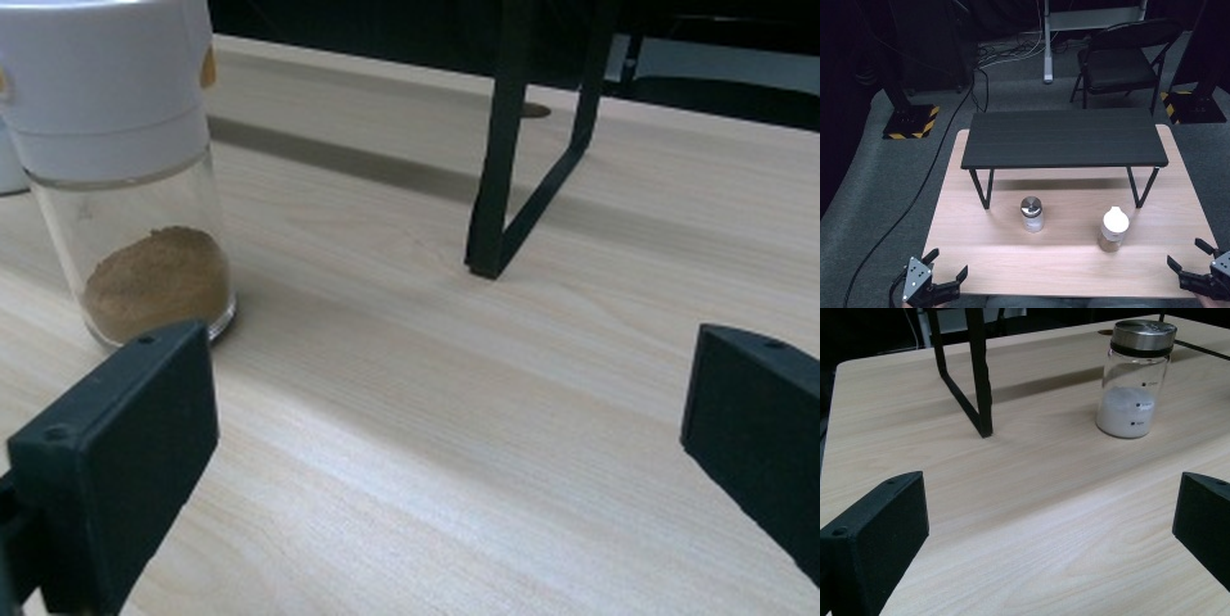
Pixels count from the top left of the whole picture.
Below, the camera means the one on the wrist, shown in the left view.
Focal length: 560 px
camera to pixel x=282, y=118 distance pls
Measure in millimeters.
558

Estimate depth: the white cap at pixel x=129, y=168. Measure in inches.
8.7

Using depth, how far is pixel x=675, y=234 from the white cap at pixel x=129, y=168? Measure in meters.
0.340

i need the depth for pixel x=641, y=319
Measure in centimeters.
31.3

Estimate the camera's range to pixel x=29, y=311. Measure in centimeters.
30.7

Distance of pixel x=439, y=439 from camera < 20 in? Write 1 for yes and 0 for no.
1

